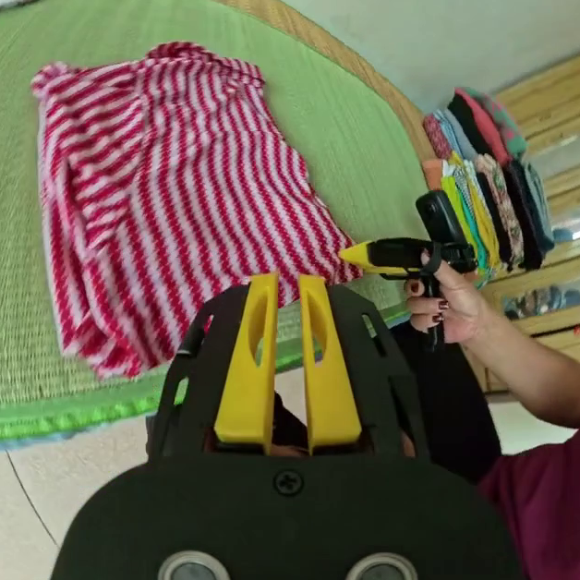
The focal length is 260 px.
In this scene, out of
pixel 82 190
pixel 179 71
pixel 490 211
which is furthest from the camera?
pixel 490 211

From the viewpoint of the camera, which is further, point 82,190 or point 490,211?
point 490,211

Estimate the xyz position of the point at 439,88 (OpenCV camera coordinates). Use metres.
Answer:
(0.995, -1.333, 1.264)

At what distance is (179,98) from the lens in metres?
0.30

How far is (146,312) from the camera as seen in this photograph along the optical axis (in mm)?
225

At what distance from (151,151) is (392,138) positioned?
0.92 meters

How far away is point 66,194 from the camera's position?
193 mm

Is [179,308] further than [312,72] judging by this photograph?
No

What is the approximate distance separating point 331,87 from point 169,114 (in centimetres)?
60.0

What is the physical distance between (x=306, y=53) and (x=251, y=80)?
43.7 cm

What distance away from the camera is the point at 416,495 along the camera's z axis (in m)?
0.04

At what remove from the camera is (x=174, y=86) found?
294 millimetres

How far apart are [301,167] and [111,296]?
0.33 metres

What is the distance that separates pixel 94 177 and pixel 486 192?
121.1 centimetres

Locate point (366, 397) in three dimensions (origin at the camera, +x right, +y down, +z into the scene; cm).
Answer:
(2.2, 3.1, 7.1)

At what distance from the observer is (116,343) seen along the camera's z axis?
196 millimetres

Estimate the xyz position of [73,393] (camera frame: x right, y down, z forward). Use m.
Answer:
(-0.201, 0.097, 0.181)

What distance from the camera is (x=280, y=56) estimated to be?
520 millimetres

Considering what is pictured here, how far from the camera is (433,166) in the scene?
954 mm

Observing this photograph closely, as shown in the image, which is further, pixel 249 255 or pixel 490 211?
pixel 490 211

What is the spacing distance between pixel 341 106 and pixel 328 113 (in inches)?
4.62

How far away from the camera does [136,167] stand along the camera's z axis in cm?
25.0

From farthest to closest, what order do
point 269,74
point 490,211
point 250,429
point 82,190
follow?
1. point 490,211
2. point 269,74
3. point 82,190
4. point 250,429
